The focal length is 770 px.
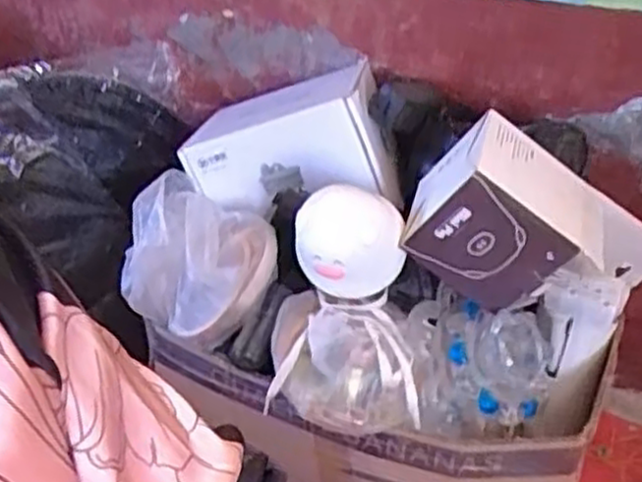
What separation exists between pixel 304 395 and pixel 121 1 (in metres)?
0.604

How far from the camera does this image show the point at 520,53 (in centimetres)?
79.9

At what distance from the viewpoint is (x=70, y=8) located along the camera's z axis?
1017 mm

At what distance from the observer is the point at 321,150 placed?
78.9 centimetres

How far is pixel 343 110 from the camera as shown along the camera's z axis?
771 millimetres

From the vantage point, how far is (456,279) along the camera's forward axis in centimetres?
67.2

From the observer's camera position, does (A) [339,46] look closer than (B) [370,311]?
No

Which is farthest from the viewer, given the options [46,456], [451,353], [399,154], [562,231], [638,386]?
[638,386]

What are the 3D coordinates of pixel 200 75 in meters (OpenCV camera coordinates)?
(-0.155, -0.212, 0.993)

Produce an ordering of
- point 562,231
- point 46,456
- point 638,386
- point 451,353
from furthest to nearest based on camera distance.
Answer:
point 638,386 → point 451,353 → point 562,231 → point 46,456

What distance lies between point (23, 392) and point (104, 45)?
881 mm

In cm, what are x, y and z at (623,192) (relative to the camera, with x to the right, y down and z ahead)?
(33.2, -5.3, 83.3)

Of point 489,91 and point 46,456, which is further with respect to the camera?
point 489,91

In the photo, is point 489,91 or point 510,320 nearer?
point 510,320

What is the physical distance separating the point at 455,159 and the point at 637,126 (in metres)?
0.228

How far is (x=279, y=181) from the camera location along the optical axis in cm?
79.4

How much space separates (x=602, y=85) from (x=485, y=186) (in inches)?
12.02

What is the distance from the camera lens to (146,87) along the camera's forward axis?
97.6cm

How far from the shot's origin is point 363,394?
0.643m

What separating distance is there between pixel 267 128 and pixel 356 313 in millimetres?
249

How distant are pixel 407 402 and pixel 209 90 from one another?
0.524 metres

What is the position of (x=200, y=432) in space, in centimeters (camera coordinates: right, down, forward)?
(-4.8, 7.6, 30.9)

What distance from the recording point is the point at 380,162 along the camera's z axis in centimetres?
78.8
